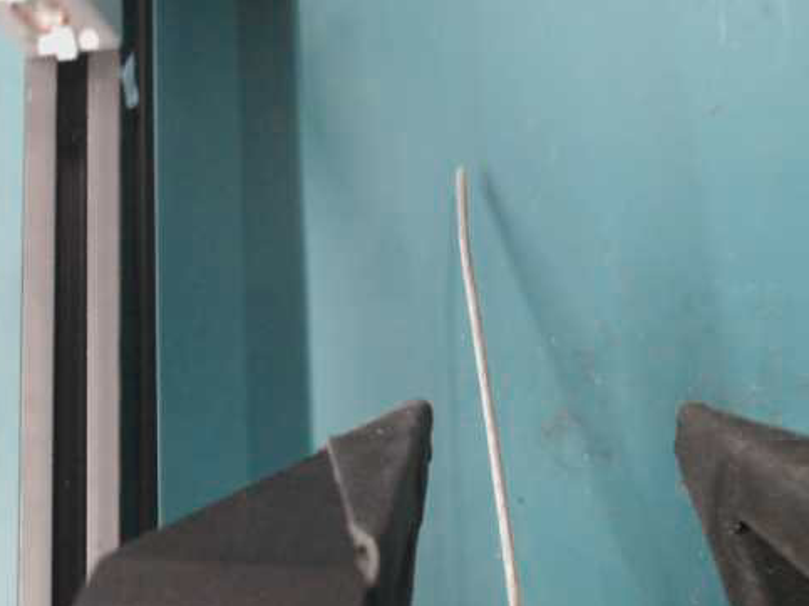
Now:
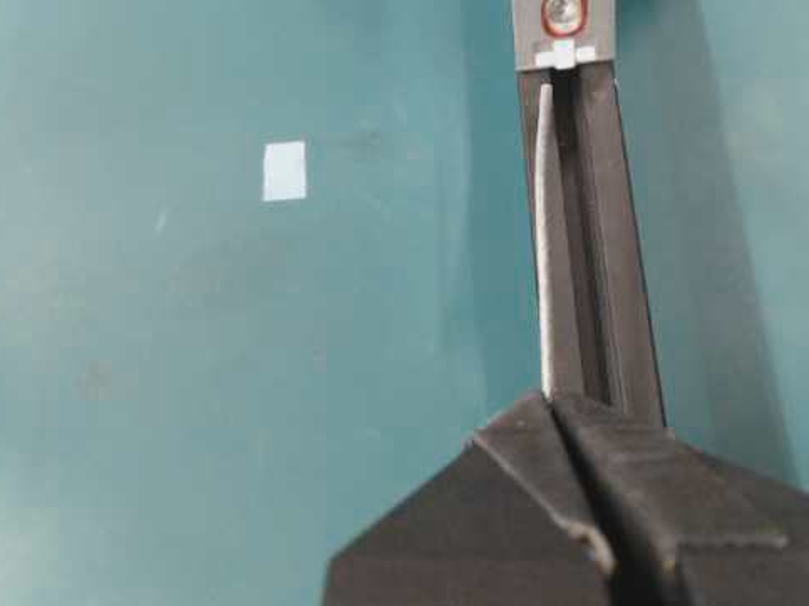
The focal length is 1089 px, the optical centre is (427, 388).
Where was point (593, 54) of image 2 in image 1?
[96, 42]
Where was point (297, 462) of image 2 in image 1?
out of view
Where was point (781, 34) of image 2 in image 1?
out of view
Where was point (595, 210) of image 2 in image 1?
[85, 229]
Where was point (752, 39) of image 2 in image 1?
out of view
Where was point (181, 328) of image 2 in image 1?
out of view
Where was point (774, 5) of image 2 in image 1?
out of view
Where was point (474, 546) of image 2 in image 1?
on the gripper
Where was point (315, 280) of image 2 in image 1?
out of view
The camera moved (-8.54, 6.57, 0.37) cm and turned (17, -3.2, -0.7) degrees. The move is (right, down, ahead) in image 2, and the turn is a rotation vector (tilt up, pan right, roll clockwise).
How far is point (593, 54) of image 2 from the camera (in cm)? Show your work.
Match in image 1: (96, 42)
Lens distortion: small
Corrected for the turn = (96, 42) rotated by (-17, 3.2, 0.7) degrees = (178, 375)
Disparity in x = 178 - 593 = -415 px
Pixels from centre = 178 - 427 = -249 px
Depth = (focal length * move right - pixels from centre * move ahead) / disparity = (1089 * (-8.54) - (-249) * 0.37) / (-415) = (-9300.06 - (-92.13)) / (-415) = -9207.93 / (-415) = 22.2 cm
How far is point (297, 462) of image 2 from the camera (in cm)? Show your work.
Match in image 1: out of view, so can't triangulate
Depth: about 23.3 cm
